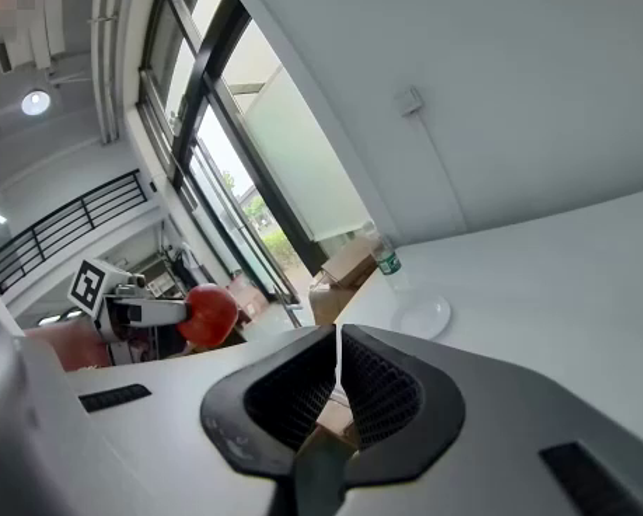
the surface at column 401, row 161 z distance from camera ... 694 mm
lens-to-plate at column 420, row 316 distance ... 473 mm
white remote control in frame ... no
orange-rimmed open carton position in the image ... no orange-rimmed open carton in this image
